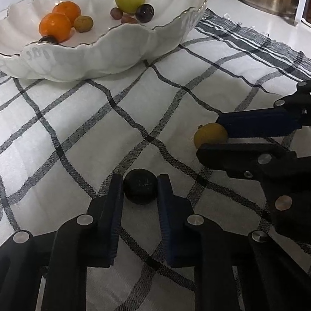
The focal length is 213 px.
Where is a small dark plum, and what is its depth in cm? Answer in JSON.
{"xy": [140, 186], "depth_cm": 11.8}
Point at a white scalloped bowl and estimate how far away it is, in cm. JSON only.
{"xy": [90, 61], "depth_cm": 15.7}
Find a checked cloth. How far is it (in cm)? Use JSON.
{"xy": [38, 167], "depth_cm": 14.5}
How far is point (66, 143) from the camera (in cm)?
15.9
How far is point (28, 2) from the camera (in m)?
0.310
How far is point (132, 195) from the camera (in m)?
0.118
